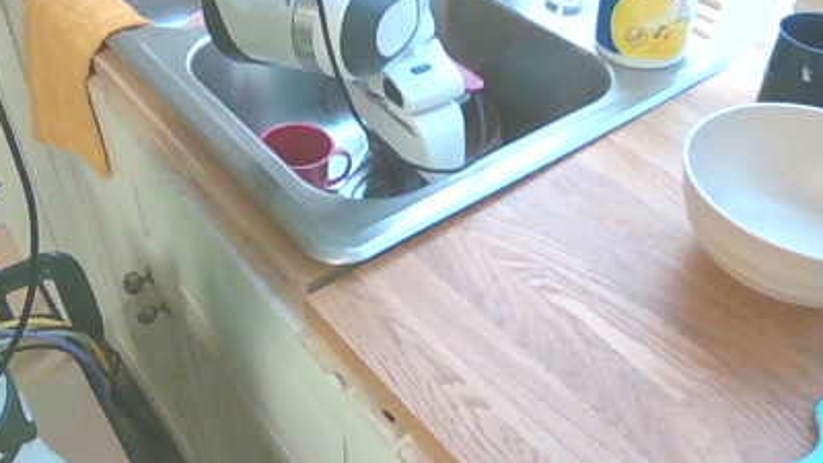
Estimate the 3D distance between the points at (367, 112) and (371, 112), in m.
0.01
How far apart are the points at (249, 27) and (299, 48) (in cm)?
4.9
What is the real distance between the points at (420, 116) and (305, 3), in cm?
16.0
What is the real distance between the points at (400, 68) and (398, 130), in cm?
7.8
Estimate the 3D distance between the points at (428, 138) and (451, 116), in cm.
3.1
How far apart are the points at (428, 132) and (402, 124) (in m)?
0.06
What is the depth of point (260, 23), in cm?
67.8
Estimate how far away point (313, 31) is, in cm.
65.6
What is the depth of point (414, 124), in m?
0.75
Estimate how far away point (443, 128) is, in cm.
75.6
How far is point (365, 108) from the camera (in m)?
0.87
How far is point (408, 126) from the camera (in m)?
0.79
